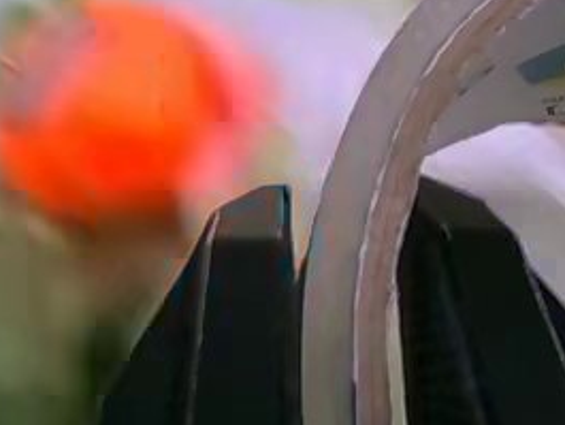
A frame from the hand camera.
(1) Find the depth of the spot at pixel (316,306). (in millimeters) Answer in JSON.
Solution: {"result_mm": 72}
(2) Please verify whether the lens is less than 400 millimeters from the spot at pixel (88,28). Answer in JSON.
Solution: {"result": true}
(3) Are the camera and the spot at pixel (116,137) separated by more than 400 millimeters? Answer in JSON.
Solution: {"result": false}
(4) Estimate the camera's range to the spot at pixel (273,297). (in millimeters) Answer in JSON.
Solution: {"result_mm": 68}
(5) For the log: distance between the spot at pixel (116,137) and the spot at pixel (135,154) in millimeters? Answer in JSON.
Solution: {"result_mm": 6}
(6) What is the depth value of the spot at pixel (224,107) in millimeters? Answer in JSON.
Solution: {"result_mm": 212}
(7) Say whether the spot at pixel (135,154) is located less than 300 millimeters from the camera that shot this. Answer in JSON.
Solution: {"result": true}
